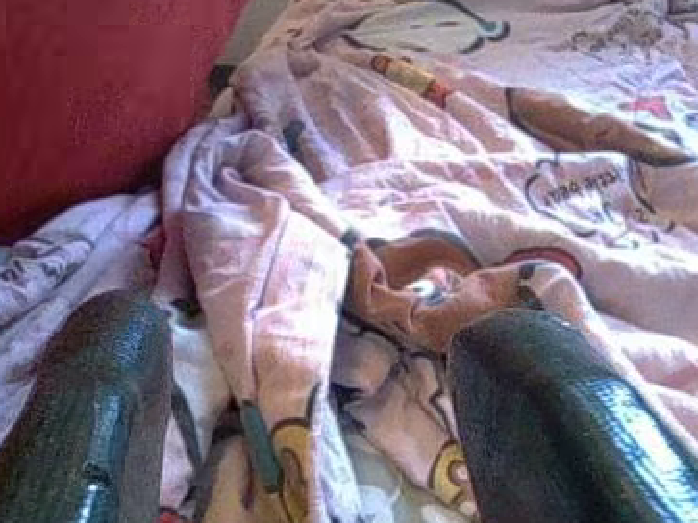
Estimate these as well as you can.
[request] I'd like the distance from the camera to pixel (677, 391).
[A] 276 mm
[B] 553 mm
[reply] B
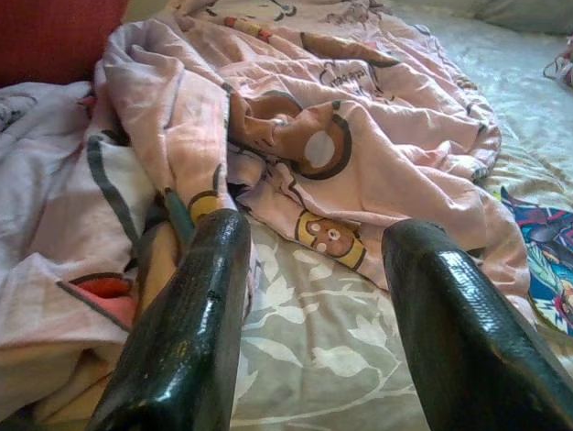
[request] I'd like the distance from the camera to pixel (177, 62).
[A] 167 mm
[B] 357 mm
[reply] B
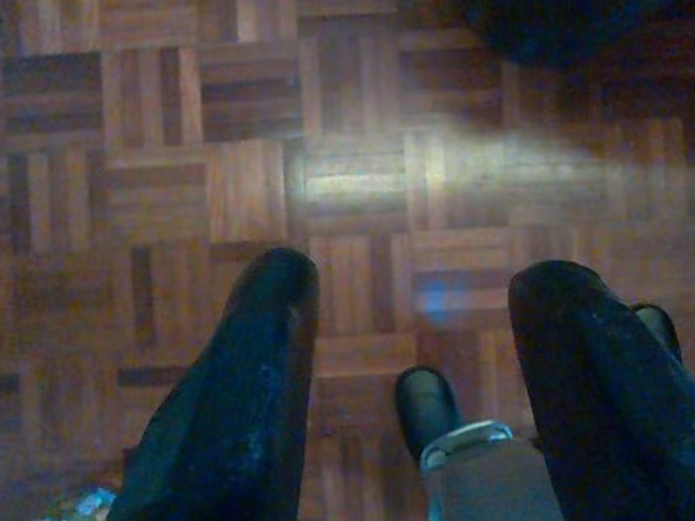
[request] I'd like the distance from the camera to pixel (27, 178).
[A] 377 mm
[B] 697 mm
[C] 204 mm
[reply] B
